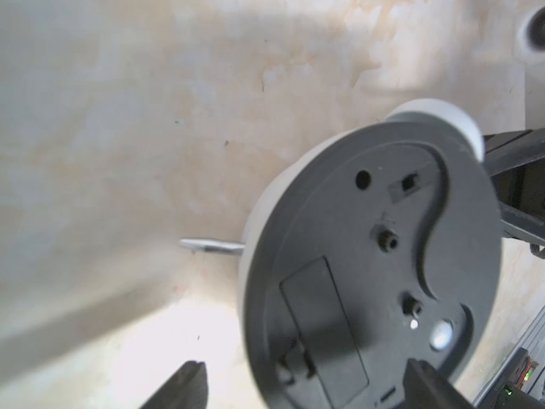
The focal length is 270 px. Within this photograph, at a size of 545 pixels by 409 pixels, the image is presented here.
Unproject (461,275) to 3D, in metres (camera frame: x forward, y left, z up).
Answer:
(0.102, -0.078, -0.027)

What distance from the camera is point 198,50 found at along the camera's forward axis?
0.340ft

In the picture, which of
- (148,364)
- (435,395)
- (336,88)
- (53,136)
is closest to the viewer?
(435,395)

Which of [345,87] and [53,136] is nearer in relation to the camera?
[53,136]

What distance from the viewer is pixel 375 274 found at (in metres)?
0.09

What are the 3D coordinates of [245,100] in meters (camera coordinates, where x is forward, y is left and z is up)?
(0.115, 0.011, 0.041)

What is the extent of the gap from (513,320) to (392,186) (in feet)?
1.47

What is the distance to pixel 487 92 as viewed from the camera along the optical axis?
0.708 ft

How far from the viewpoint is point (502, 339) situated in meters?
0.35

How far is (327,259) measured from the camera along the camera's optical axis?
8.5 cm

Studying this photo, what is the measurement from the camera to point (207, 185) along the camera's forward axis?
113 millimetres

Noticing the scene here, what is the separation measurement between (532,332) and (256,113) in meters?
0.60

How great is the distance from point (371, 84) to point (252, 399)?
17.5 cm

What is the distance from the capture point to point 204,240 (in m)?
0.12

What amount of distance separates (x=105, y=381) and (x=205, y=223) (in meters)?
0.07

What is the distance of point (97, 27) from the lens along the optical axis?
8.9 cm

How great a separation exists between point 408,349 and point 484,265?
48mm

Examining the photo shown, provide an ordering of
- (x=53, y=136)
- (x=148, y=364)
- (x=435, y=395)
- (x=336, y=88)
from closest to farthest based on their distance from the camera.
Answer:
(x=435, y=395)
(x=53, y=136)
(x=148, y=364)
(x=336, y=88)

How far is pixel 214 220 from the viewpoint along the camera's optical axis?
117mm

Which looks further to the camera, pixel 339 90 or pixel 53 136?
pixel 339 90

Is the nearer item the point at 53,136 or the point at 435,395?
the point at 435,395

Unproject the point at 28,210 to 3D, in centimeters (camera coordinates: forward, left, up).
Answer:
(8.8, 7.3, -0.2)

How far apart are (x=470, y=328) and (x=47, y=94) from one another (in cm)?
17.4
